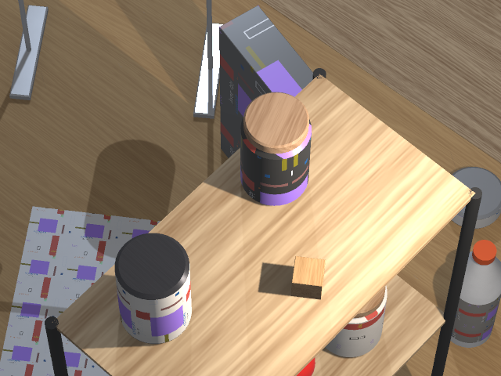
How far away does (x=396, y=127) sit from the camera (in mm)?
2891

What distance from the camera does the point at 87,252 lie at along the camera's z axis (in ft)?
9.146

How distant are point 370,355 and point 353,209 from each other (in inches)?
12.02

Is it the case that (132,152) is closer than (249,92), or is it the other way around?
(249,92)

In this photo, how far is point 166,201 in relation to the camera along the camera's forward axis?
111.37 inches

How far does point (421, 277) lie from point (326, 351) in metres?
0.427

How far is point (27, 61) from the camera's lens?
292.9 cm

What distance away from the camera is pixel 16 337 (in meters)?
2.723

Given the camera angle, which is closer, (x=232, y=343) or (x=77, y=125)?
(x=232, y=343)

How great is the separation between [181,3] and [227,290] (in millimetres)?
997

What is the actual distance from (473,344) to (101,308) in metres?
0.793

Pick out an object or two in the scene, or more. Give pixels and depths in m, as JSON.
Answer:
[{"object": "can", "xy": [153, 287], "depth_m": 1.957}, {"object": "bottle", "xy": [478, 297], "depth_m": 2.586}]

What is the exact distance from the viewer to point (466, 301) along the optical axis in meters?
2.606

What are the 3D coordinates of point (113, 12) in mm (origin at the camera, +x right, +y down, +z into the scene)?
(-205, -261, 2987)

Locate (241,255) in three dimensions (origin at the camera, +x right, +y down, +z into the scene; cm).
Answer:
(-0.9, 7.1, 209.9)

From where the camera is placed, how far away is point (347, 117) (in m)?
2.183

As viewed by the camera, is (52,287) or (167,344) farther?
(52,287)

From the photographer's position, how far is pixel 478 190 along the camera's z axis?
7.019 ft
